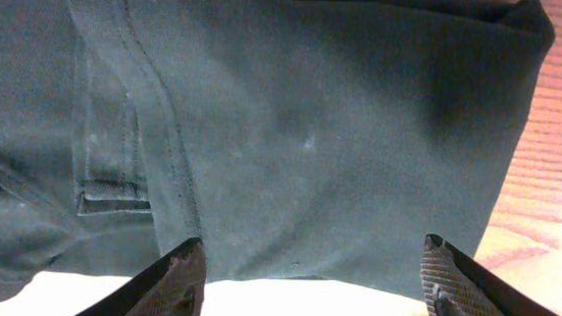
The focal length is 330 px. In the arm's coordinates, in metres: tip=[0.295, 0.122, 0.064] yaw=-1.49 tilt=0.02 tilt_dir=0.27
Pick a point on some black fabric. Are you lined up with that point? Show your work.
Black fabric: at (299, 126)
Going straight down, the gripper lands at: (312, 151)
Offset right in the image ~ -0.007 m
Offset up in the image ~ 0.017 m
Image right, in the arm's axes = (cos(yaw), sin(yaw)) = (cos(-1.49), sin(-1.49)) = (0.081, -0.997)
Image up, in the arm's axes = (-sin(yaw), cos(yaw)) = (0.997, 0.081)
Move = offset right * image right + offset up * image up = -0.007 * (0.081, -0.997) + 0.017 * (0.997, 0.081) = (0.016, 0.008) m
New position = tip + move = (0.295, 0.122) + (0.016, 0.008) = (0.311, 0.130) m
Distance to move = sqrt(0.016**2 + 0.008**2) = 0.018 m
Lined up (within 0.02 m)? 0.018 < 0.02, so yes
